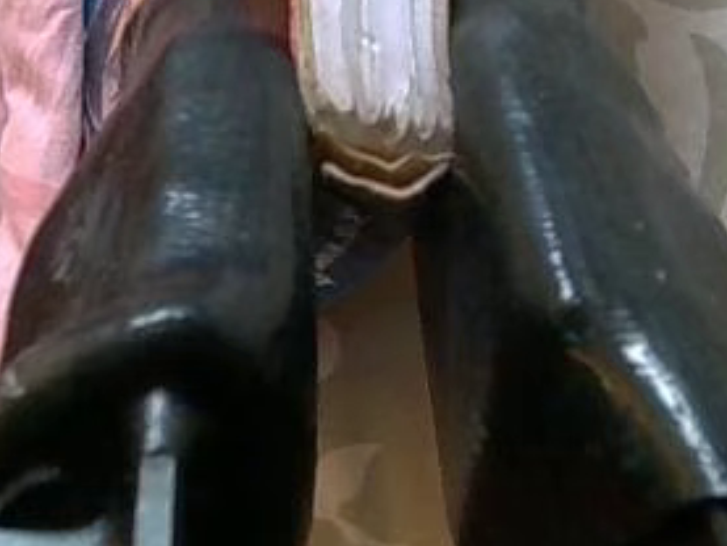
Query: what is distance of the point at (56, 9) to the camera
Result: That's 26.1 cm.
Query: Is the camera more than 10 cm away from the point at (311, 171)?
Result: No
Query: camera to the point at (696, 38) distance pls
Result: The point at (696, 38) sits about 11.9 cm away.
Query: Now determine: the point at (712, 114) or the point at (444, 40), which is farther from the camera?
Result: The point at (712, 114) is further away.
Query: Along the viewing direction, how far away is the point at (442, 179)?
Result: The depth is 6.8 cm.
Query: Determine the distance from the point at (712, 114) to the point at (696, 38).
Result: Estimated: 1.0 cm.
